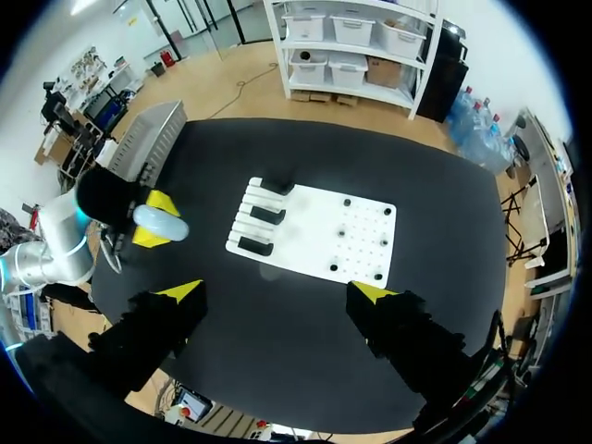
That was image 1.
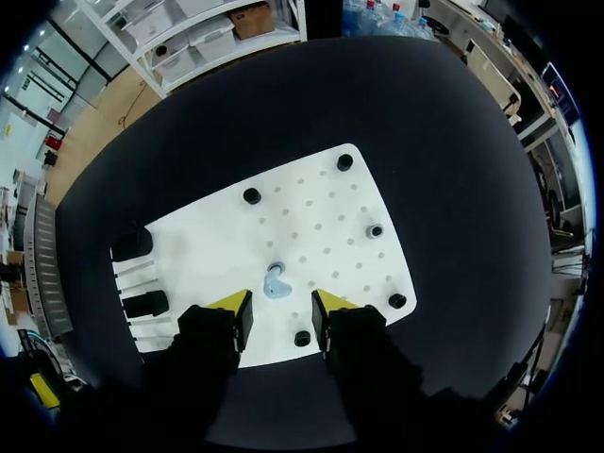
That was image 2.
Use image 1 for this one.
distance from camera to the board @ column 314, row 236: 337 mm
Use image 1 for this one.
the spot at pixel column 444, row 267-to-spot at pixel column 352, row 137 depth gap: 131 mm
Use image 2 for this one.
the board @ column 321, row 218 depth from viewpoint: 155 mm
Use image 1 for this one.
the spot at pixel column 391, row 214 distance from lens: 327 mm
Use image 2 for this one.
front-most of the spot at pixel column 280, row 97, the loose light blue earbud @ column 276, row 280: The loose light blue earbud @ column 276, row 280
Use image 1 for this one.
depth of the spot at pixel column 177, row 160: 470 mm
